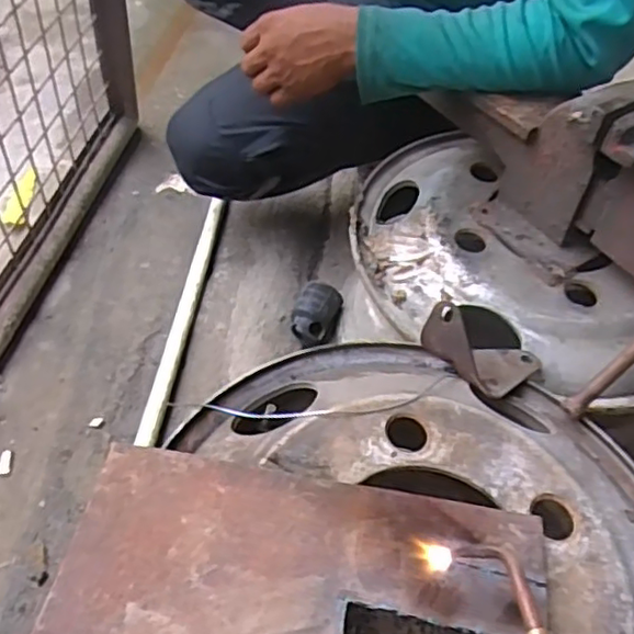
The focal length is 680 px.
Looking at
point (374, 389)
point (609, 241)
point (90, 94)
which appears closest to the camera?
point (374, 389)

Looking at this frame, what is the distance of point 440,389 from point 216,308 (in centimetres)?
39.1

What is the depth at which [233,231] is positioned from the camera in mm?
988

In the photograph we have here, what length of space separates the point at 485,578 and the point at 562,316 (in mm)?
296

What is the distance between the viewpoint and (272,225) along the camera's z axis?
3.300ft

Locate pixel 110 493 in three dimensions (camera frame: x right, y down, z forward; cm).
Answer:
(-14.5, 12.4, 47.6)

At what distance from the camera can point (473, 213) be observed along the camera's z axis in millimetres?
745

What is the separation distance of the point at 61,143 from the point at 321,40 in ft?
1.46

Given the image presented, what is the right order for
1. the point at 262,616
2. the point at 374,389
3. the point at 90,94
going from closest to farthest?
the point at 262,616, the point at 374,389, the point at 90,94

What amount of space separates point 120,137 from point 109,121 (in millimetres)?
31

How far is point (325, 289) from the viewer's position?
0.88 meters

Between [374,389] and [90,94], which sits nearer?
[374,389]

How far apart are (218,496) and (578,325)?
1.260ft

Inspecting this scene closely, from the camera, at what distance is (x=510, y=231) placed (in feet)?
2.39

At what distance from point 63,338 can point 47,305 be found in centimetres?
5.9

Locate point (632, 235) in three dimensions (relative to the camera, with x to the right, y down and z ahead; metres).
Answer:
(0.292, -0.076, 0.629)

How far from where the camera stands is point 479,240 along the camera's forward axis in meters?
0.72

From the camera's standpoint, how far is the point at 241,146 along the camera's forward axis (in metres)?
0.85

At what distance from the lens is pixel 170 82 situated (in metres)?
1.30

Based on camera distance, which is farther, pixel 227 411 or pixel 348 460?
pixel 227 411

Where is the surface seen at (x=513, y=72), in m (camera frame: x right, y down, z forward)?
(0.196, -0.243, 0.675)

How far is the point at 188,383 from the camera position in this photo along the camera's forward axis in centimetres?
80.3
